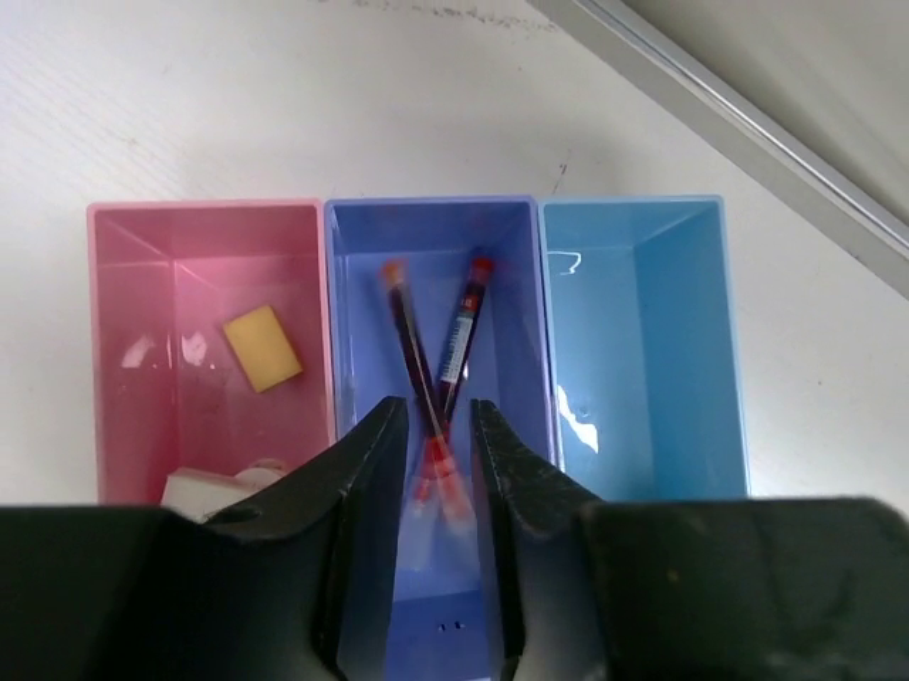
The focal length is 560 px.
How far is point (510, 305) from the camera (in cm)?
23.0
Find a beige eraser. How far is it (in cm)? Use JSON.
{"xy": [260, 344], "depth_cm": 23.3}
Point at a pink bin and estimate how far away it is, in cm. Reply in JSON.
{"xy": [178, 268], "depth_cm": 24.2}
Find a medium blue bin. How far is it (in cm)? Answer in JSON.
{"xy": [642, 346], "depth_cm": 27.2}
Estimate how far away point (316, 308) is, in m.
0.249
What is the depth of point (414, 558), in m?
0.247
